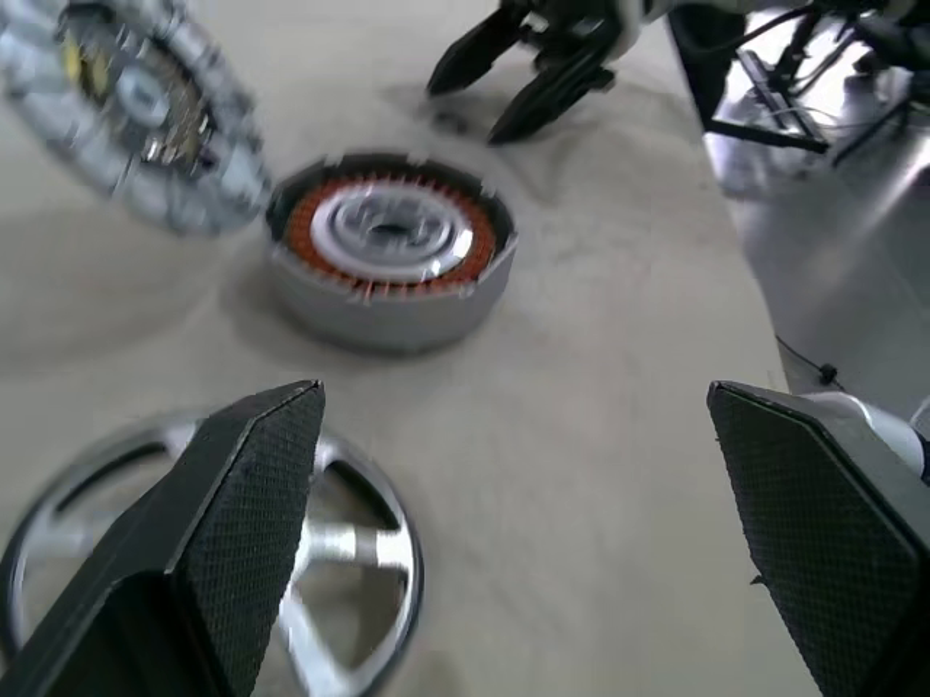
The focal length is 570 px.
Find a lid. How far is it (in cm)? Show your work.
Location: (131, 93)
Edge pixels: (22, 117), (252, 117)
Span in pixels = 252 - 22 = 230 px
Real span: about 7.3 cm
Depth = focal length * real span / span in pixels = 570 * 7.3 / 230 = 18.1 cm
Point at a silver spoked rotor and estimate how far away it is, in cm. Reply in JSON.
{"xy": [359, 543], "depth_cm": 15.0}
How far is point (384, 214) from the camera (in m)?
0.222
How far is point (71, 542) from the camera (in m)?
0.145
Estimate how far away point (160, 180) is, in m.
0.177
